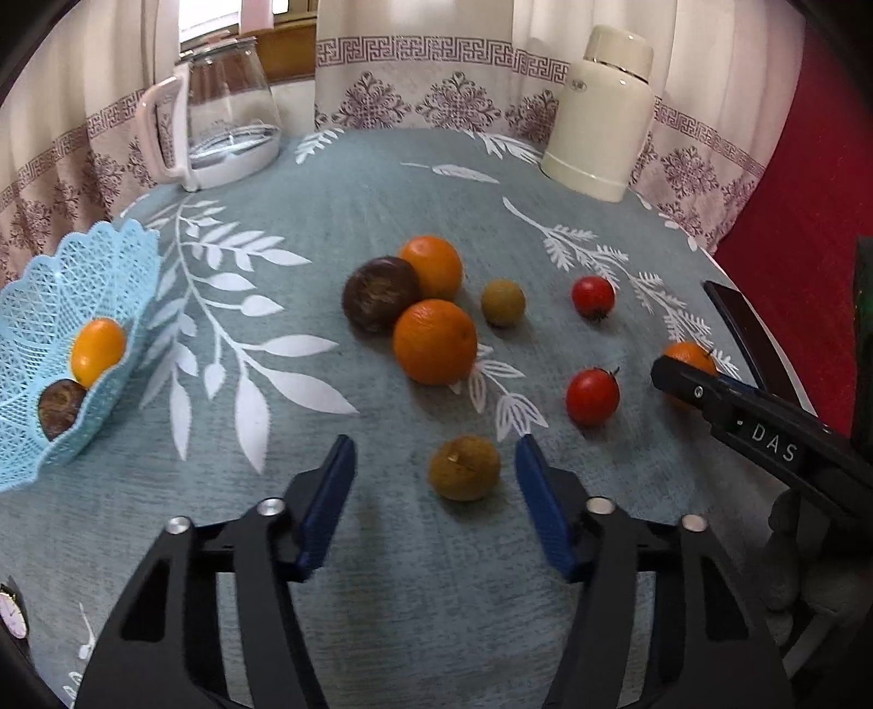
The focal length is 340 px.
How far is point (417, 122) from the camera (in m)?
0.49
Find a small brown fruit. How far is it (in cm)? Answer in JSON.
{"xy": [464, 467], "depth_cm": 11.7}
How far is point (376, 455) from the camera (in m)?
0.14
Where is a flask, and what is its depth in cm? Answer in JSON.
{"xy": [606, 109], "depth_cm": 27.8}
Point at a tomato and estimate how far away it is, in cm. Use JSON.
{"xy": [591, 396], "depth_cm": 14.4}
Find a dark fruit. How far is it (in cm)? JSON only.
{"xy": [380, 294], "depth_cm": 16.7}
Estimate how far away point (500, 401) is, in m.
0.16
